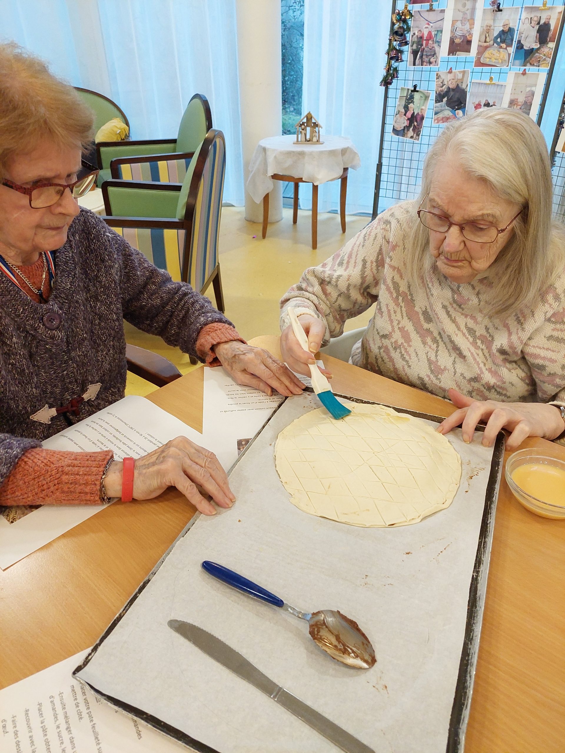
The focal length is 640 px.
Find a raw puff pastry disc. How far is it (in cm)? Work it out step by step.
Position in the image: (367, 467)
Edges: (275, 456), (460, 477)
Size in pixels = √((460 − 275)² + (477 − 456)²) = 186 px
True size ≈ 23.9 cm
Distance from the camera = focal length × true size / size in pixels = 640 × 23.9 / 186 = 82.2 cm
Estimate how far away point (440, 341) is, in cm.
104.4
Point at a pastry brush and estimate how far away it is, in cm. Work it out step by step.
Position in the image: (318, 375)
Edges: (288, 309), (339, 418)
Size in pixels = √((339 − 288)² + (418 − 309)²) = 120 px
True size ≈ 17.5 cm
Distance from the camera = focal length × true size / size in pixels = 640 × 17.5 / 120 = 93.3 cm
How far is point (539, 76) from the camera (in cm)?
210.7
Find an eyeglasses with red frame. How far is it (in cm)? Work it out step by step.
Position in the image: (464, 227)
Edges: (418, 217), (505, 232)
Size in pixels = √((505 − 418)² + (232 − 217)²) = 88 px
True size ≈ 12.3 cm
Distance from the camera = focal length × true size / size in pixels = 640 × 12.3 / 88 = 89.5 cm
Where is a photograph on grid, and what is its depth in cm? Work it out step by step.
Position in the image: (495, 37)
Edges: (484, 67), (505, 7)
Size in pixels = √((505 − 484)² + (67 − 7)²) = 64 px
True size ≈ 21.5 cm
Distance from the camera = focal length × true size / size in pixels = 640 × 21.5 / 64 = 215.0 cm
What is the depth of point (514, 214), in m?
0.870
